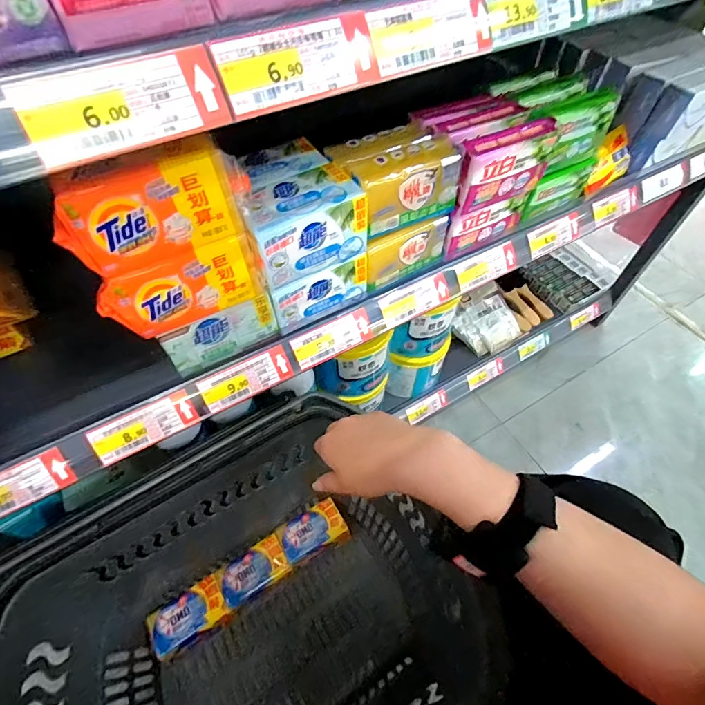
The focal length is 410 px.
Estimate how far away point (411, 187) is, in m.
0.38
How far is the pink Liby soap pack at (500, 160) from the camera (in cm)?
43.3
